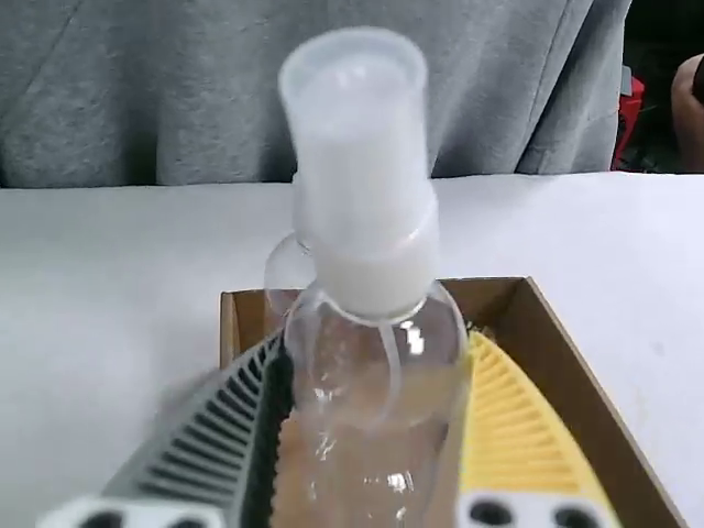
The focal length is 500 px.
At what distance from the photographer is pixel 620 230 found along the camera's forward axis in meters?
0.42

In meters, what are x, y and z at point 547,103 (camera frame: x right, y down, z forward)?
(0.176, -0.150, 0.450)

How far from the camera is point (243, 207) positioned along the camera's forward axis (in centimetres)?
40.3

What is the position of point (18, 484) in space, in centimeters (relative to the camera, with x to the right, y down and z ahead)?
(-15.6, 10.0, 23.1)

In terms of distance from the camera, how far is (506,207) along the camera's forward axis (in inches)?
16.86

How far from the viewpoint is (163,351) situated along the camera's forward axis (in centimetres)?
29.4

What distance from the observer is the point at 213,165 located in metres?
0.41

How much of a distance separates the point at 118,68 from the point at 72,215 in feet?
0.38

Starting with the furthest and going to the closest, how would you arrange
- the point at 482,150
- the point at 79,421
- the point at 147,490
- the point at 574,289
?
the point at 482,150 → the point at 574,289 → the point at 79,421 → the point at 147,490

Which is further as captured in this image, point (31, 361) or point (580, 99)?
point (580, 99)

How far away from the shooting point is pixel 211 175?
419mm

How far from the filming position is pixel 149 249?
0.36 metres

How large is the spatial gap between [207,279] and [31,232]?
0.14 metres

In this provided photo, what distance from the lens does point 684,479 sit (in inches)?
10.30

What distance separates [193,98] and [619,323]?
342 mm

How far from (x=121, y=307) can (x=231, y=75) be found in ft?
0.59

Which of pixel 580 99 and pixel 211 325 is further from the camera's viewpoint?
pixel 580 99

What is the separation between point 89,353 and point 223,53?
0.22 m

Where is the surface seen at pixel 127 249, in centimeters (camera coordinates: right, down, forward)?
(-16.1, -1.5, 35.6)

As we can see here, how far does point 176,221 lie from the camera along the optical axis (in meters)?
0.38

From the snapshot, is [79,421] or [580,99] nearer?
[79,421]

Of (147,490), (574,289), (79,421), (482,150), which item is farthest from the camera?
(482,150)

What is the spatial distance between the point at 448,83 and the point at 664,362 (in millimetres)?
268
